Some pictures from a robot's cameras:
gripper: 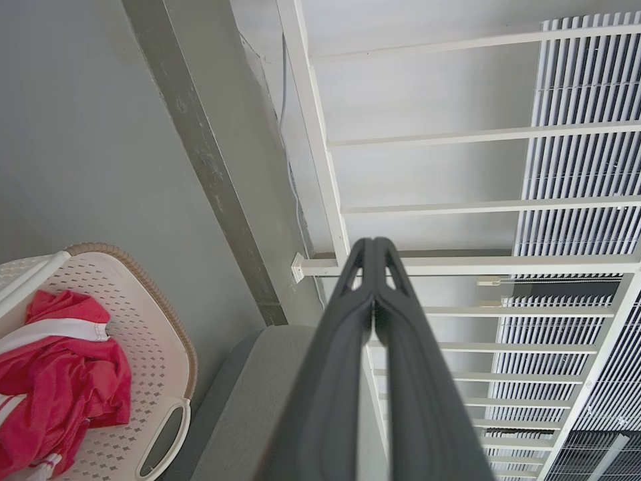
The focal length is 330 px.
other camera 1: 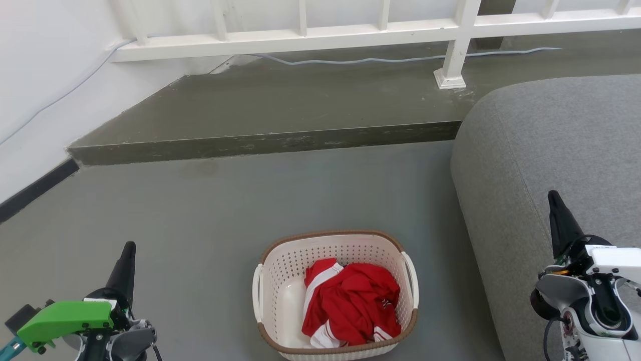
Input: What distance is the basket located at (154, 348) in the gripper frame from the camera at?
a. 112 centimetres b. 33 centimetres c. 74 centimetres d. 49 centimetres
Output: d.
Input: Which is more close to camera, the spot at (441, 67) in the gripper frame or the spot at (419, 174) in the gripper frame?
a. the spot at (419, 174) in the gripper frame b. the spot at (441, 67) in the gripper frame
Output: b.
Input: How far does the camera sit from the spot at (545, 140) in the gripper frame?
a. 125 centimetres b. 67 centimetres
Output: b.
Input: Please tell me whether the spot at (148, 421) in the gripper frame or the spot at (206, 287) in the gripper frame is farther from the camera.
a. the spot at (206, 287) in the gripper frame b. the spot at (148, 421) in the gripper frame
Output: a.
